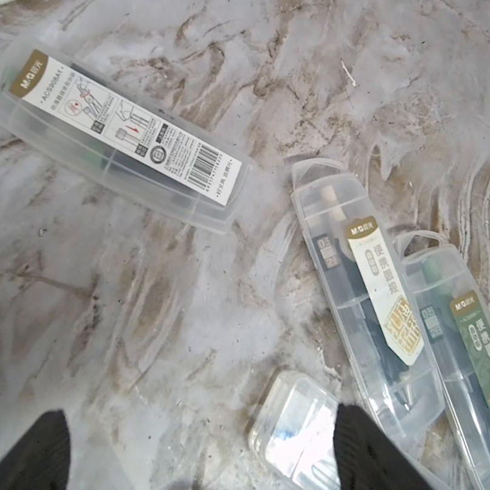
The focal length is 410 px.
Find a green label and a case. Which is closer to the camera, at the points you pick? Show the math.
Green label: pixel (483, 345), depth ≈ 22.6 cm
Case: pixel (101, 130), depth ≈ 19.1 cm
Comparison: 19.1 < 22.6
Closer to the camera: case
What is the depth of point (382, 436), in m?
0.082
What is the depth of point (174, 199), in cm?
21.0
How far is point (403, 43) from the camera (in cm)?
28.7
